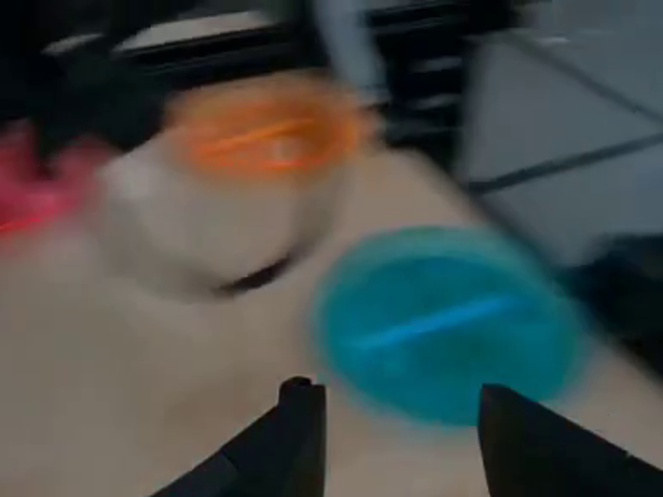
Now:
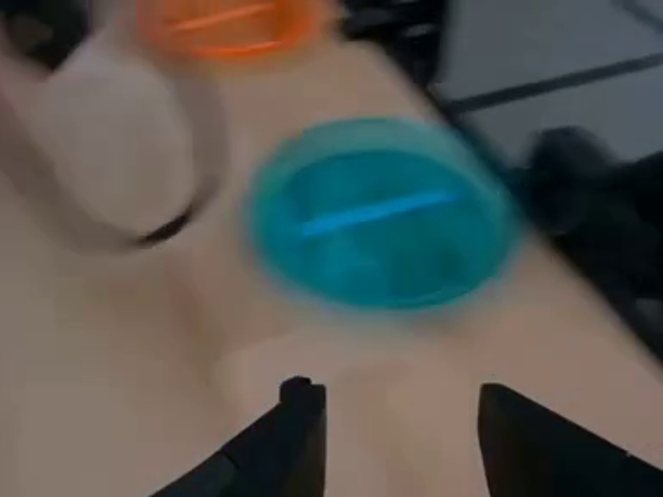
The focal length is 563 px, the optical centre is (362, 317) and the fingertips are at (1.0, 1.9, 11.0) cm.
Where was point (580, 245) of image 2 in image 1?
[654, 347]
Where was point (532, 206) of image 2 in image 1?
[599, 310]
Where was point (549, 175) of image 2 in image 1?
[616, 280]
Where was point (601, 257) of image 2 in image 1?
out of view
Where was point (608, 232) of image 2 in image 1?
out of view
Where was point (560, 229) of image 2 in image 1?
[632, 332]
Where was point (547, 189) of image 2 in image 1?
[614, 294]
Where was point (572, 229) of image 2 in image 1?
[646, 331]
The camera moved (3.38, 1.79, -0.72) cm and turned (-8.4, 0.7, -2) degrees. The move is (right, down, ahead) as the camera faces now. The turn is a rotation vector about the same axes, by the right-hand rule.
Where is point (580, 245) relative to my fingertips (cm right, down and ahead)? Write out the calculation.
Match in image 1: (654, 347)
Lens distortion: small
Corrected for the turn = (654, 347) rotated by (8.4, -0.7, 2) degrees = (646, 274)
Parallax in x = 646 - 580 = 66 px
Pixels from centre = 646 - 362 = 284 px
Depth = (focal length × move right - pixels from centre × move ahead) / parallax = (563 × 3.38 - 284 × (-0.72)) / 66 = (1902.94 - (-204.48)) / 66 = 2107.42 / 66 = 31.9 cm
Right of the camera = (x - centre x) × depth / focal length = (580 - 362) × 31.9 / 563 = 12.4 cm
Down from the camera = (y - centre y) × depth / focal length = (245 - 317) × 31.9 / 563 = -4.1 cm
From the fingertips = (right, down, depth) - fingertips = (12.4, -4.1, 31.9) - (1.0, 1.9, 11.0) = (11.4, -6.0, 20.9) cm
Between the fingers? no
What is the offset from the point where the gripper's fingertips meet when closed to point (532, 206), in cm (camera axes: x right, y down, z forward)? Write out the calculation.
Match in image 1: (599, 310)
Lens distortion: small
Corrected for the turn = (599, 310) rotated by (8.4, -0.7, 2) degrees = (595, 235)
Parallax in x = 595 - 532 = 63 px
Pixels from centre = 595 - 362 = 233 px
Depth = (focal length × move right - pixels from centre × move ahead) / parallax = (563 × 3.38 - 233 × (-0.72)) / 63 = (1902.94 - (-167.76)) / 63 = 2070.7 / 63 = 32.9 cm
Right of the camera = (x - centre x) × depth / focal length = (532 - 362) × 32.9 / 563 = 9.9 cm
Down from the camera = (y - centre y) × depth / focal length = (206 - 317) × 32.9 / 563 = -6.5 cm
From the fingertips = (right, down, depth) - fingertips = (9.9, -6.5, 32.9) - (1.0, 1.9, 11.0) = (8.9, -8.4, 21.9) cm
Between the fingers? no
